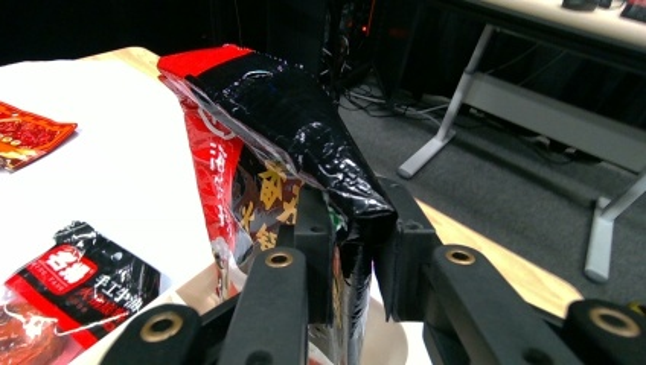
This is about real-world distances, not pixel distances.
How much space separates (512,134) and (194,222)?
1.993 metres

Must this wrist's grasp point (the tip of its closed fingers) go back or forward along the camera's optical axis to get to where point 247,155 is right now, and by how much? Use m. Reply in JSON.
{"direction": "forward", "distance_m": 0.026}

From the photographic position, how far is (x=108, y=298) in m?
0.248

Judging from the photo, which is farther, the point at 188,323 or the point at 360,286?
the point at 360,286

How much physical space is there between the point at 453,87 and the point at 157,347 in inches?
83.15

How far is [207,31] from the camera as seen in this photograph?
144.5 centimetres

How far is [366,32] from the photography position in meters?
1.908

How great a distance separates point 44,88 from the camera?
0.456 m

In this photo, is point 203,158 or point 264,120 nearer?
point 264,120

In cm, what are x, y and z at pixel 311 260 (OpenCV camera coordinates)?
(-0.2, 1.8, 7.4)

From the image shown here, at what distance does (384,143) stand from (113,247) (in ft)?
4.860

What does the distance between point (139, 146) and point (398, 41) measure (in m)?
1.450

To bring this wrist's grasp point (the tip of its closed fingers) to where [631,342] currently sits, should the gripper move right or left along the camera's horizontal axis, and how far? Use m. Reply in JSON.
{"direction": "right", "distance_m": 0.037}

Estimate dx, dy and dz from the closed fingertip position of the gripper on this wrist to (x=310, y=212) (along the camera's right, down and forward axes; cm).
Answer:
(-1.2, 0.1, -2.9)

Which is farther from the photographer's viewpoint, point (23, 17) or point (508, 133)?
point (508, 133)

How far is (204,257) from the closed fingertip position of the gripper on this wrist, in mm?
223

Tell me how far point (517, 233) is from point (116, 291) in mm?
1422

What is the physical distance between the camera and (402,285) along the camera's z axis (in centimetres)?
7.8

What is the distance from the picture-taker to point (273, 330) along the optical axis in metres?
0.051

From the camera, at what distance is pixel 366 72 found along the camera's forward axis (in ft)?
6.761

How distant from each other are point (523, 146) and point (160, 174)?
1.933 m

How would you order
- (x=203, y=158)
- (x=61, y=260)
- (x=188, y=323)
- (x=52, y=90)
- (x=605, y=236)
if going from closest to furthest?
(x=188, y=323)
(x=203, y=158)
(x=61, y=260)
(x=52, y=90)
(x=605, y=236)

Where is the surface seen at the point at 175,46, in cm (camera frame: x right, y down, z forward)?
(-63.1, -58.8, 142.0)

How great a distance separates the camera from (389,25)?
68.73 inches

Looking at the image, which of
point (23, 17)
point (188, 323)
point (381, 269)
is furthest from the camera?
point (23, 17)

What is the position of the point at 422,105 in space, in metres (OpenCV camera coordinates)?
(0.585, -0.449, 1.931)

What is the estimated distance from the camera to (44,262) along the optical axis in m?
0.258
